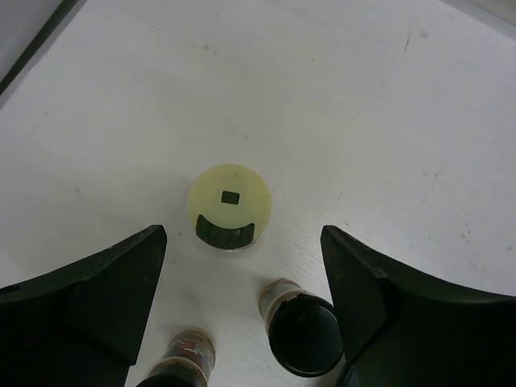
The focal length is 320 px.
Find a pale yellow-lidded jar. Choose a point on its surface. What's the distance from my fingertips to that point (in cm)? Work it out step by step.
Where the fingertips would meet: at (242, 233), depth ~ 14.9 cm
Pale yellow-lidded jar: at (229, 206), depth ~ 17.0 cm
Forward = object depth - fingertip depth = 17.0 - 14.9 = 2.1 cm
Right of the fingertips ~ -0.7 cm
Down from the fingertips ~ -1.2 cm
Total distance = sqrt(forward**2 + right**2 + down**2) = sqrt(2.1**2 + (-0.7)**2 + (-1.2)**2) = 2.5 cm
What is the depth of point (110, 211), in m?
0.27
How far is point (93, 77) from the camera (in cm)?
29.2
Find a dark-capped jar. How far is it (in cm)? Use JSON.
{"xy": [299, 334], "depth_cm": 16.3}
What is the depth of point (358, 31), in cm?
31.4
